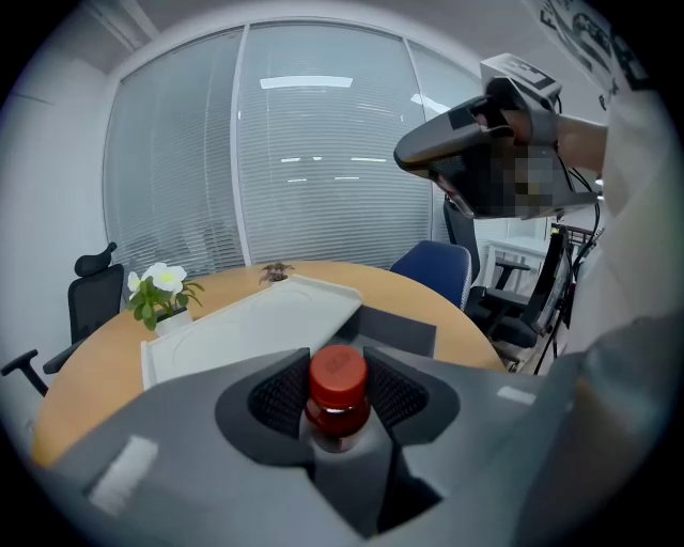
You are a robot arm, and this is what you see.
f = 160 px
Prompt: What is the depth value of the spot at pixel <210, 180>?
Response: ~0.597m

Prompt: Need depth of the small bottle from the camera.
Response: ~0.074m

